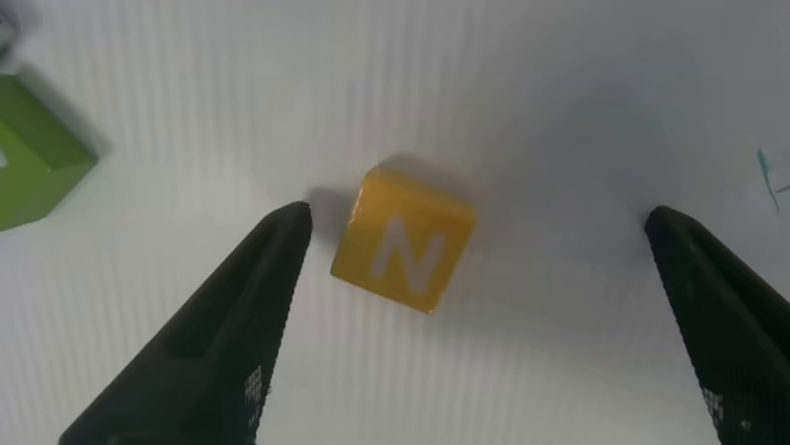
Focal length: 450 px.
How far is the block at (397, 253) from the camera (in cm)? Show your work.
Real size ~ 3.1 cm
Edge pixels: (381, 295), (426, 185)
Size in pixels = sqrt((426 - 381)**2 + (295 - 185)**2) = 119 px
Depth = focal length * real size / size in pixels = 450 * 3.1 / 119 = 11.7 cm
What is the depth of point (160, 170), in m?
0.128
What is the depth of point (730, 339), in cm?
8.8
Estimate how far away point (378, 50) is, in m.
0.114
